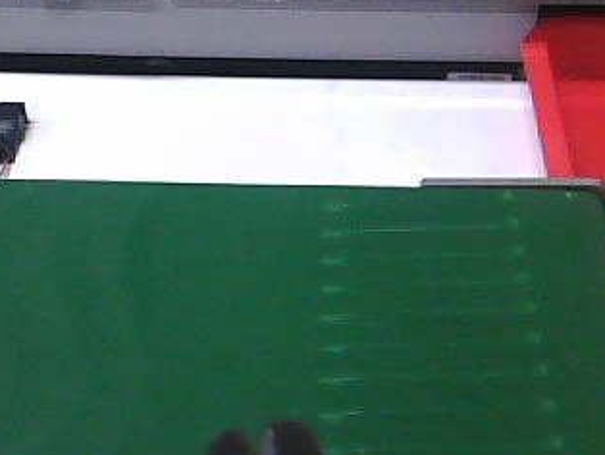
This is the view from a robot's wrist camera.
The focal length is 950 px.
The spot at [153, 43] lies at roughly 577 mm from the camera.
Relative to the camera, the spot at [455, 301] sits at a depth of 362 mm.
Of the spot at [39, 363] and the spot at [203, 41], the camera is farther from the spot at [203, 41].
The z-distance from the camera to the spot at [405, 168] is 523 mm.
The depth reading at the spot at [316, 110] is 559 mm.
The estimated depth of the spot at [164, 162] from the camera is 527 mm.
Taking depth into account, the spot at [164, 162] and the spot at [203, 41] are 92 mm apart.
